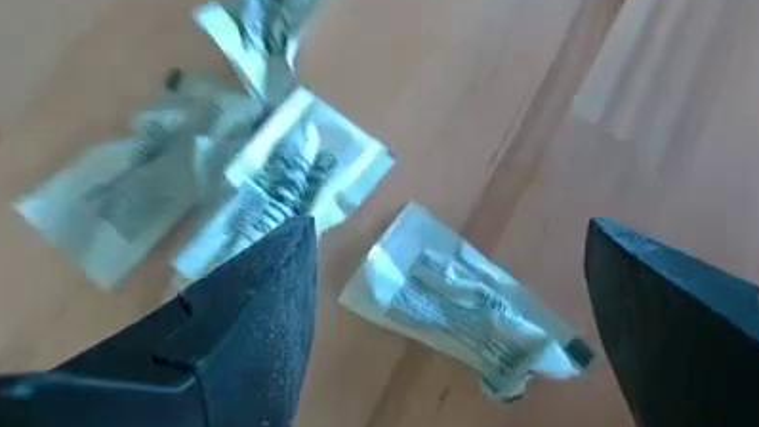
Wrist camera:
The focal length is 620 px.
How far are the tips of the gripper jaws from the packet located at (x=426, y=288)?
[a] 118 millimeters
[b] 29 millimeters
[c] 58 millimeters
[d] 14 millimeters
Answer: c
